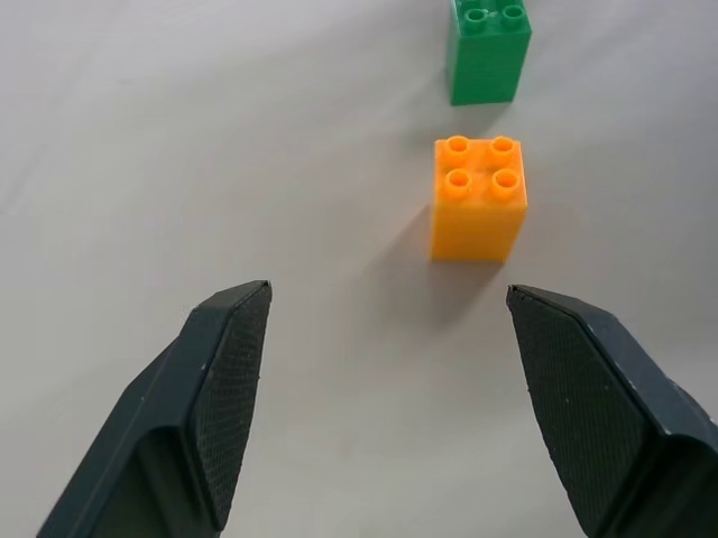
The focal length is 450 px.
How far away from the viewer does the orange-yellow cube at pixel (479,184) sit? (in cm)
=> 16.1 cm.
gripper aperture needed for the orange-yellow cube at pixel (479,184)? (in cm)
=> 3.2 cm.
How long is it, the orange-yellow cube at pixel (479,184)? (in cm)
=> 4.7 cm.
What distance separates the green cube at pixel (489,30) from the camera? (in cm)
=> 19.5 cm.
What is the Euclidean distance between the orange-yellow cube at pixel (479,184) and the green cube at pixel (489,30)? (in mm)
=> 84 mm.
